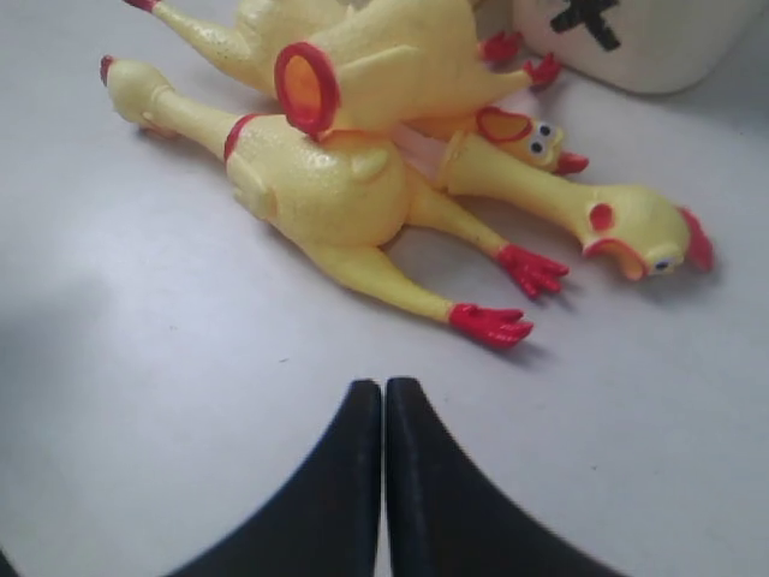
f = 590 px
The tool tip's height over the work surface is 20.1 cm.
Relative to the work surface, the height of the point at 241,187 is 4.5 cm.
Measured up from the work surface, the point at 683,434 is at 0.0 cm.
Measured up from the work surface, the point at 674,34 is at 5.8 cm.
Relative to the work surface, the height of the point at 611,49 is 3.6 cm.
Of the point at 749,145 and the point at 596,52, the point at 749,145 is lower.
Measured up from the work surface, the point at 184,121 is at 4.2 cm.
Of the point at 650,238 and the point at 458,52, the point at 458,52 is higher.
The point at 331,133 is 8.6 cm above the work surface.
